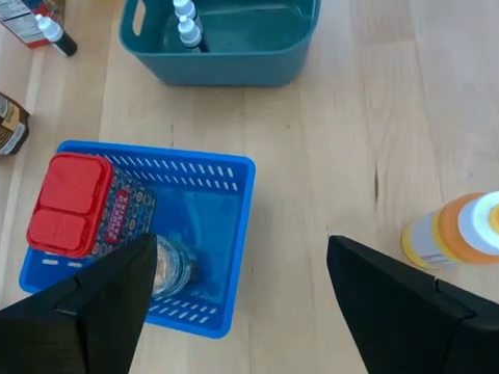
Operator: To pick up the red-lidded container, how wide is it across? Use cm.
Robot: That'd be about 8.7 cm.
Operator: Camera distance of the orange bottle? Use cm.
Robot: Close to 14.6 cm.
